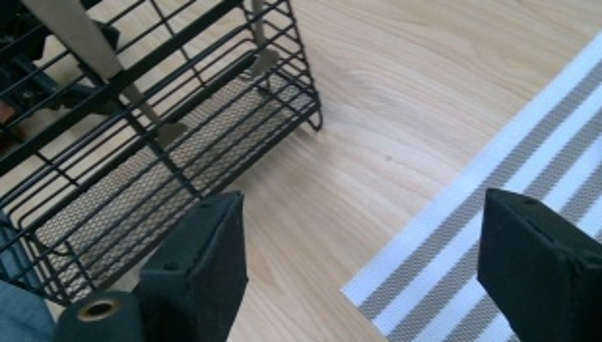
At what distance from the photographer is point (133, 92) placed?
20.7cm

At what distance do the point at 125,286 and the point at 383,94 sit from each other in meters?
0.23

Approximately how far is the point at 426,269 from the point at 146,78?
1.008 feet

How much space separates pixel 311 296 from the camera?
246mm

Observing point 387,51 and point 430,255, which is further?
point 387,51

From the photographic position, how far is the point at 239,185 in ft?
1.00

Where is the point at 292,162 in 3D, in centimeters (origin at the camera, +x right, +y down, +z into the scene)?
(-0.6, -0.6, 30.5)

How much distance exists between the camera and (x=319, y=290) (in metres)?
0.25

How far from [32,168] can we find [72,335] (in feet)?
1.22

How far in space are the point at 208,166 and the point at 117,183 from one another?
76 mm

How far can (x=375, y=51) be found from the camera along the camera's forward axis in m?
0.35

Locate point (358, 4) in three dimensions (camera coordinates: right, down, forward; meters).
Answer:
(0.053, -0.150, 0.386)

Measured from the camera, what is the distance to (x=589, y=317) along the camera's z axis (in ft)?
0.21

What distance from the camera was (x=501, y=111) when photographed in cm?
28.3

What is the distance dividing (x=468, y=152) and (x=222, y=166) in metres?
0.17

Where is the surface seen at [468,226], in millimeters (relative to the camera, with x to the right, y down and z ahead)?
(100, 33, 244)

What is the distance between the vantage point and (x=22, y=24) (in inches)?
14.88

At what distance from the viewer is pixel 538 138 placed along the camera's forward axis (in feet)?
0.87

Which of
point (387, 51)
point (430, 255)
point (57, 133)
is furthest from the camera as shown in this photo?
point (387, 51)

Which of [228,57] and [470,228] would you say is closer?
[470,228]

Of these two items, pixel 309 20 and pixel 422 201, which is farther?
pixel 309 20

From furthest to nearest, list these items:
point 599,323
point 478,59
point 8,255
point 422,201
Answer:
point 8,255 > point 478,59 > point 422,201 > point 599,323

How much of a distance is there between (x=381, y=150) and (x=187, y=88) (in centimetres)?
18.9
